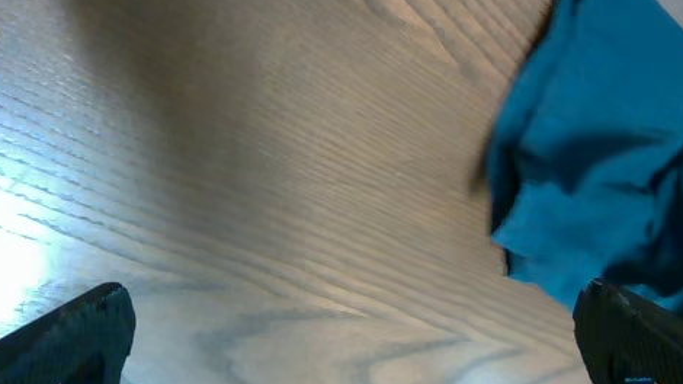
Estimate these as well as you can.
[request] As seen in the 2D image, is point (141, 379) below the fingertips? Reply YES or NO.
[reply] YES
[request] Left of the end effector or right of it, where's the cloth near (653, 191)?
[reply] right
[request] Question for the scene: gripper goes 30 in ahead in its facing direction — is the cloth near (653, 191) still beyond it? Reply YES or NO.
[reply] NO
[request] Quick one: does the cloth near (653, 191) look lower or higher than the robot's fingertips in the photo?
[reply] higher
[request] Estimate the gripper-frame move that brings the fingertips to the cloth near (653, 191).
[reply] right 11.1 in, down 6.6 in, forward 12.1 in
